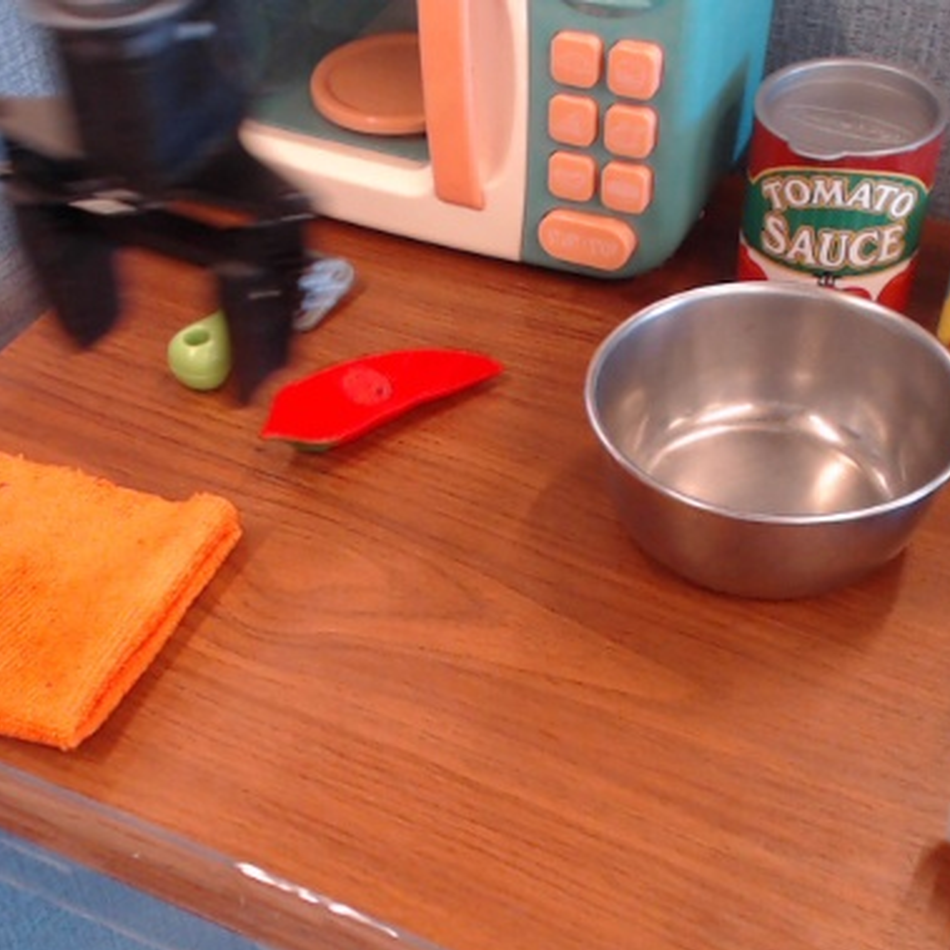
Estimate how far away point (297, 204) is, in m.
0.372
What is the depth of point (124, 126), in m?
0.368
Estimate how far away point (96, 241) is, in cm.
42.8
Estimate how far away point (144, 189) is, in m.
0.378
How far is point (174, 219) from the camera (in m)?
0.399
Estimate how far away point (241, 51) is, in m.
0.383
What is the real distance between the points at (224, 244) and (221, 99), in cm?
3.6
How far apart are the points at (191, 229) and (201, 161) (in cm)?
1.9
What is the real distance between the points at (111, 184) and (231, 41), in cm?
4.6
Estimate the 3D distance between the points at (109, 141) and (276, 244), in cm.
4.7
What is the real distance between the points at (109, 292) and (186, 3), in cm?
10.9
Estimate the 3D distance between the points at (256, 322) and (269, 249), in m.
0.019
